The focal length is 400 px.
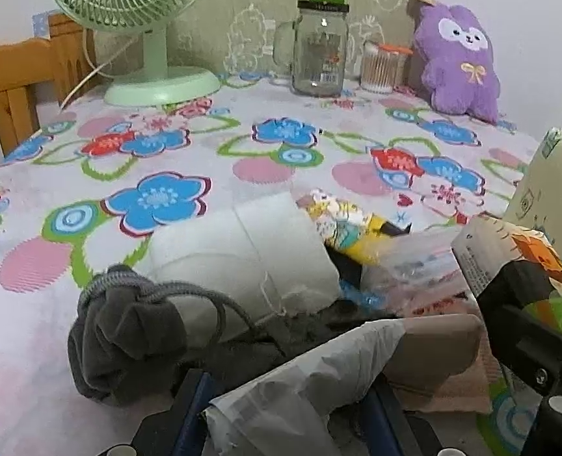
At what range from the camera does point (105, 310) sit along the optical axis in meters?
0.15

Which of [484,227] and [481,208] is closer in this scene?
[484,227]

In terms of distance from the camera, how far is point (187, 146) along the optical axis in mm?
389

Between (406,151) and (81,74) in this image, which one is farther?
(81,74)

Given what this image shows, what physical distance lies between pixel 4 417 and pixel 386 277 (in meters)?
0.20

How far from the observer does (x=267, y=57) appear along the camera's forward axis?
2.153 feet

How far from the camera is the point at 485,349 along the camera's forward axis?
19.0 cm

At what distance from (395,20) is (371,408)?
0.69m

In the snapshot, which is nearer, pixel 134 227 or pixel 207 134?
pixel 134 227

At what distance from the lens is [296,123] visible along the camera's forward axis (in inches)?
17.57

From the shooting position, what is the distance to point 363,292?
213mm

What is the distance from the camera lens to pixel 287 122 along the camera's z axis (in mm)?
449

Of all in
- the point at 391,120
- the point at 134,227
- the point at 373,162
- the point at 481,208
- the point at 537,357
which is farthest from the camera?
the point at 391,120

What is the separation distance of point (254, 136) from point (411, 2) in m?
0.44

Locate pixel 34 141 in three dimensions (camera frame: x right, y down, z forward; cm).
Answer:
(-29.8, -11.5, 41.5)

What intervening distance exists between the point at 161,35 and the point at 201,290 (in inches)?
18.74

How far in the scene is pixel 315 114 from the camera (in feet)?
1.60

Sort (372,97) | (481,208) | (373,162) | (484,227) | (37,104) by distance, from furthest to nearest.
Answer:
(37,104)
(372,97)
(373,162)
(481,208)
(484,227)

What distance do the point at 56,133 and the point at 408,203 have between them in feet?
1.34

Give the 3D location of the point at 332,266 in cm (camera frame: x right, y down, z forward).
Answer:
(2.7, 2.0, 20.5)

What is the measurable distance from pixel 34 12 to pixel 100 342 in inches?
28.20

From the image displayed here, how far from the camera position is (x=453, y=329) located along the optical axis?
4.43 inches

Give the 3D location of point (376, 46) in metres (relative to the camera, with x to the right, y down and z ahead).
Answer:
(0.146, -0.288, 0.571)
